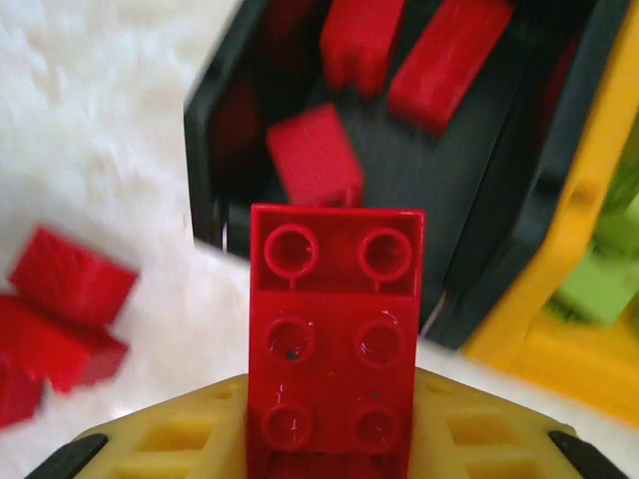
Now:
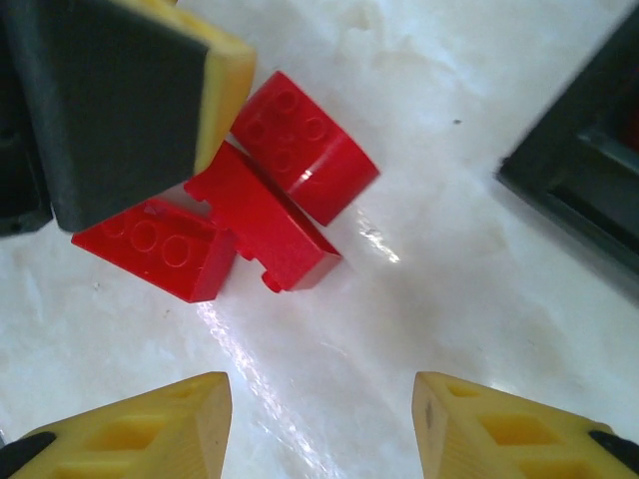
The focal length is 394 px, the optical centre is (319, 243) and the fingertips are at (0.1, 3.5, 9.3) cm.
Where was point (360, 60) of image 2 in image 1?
[106, 194]
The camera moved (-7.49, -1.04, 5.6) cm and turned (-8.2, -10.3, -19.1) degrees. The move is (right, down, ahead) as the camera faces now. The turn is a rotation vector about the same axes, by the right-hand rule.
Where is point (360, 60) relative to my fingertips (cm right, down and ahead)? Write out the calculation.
In image 1: (106, 194)
Lens distortion: small
Corrected for the turn = (106, 194) rotated by (8.2, 10.3, 19.1) degrees = (218, 88)
Disparity in x = 218 - 360 = -142 px
Pixels from centre = 218 - 319 = -101 px
Depth = (focal length · move right - pixels from centre · move ahead) / disparity = (394 · (-7.49) - (-101) · 5.6) / (-142) = (-2951.06 - (-565.6)) / (-142) = -2385.46 / (-142) = 16.8 cm
Right of the camera = (x - centre x) · depth / focal length = (360 - 319) · 16.8 / 394 = 1.7 cm
Down from the camera = (y - centre y) · depth / focal length = (60 - 243) · 16.8 / 394 = -7.8 cm
Offset = (right, down, depth) - fingertips = (1.7, -7.8, 16.8) - (0.1, 3.5, 9.3) = (1.6, -11.3, 7.5) cm
Between the fingers? no
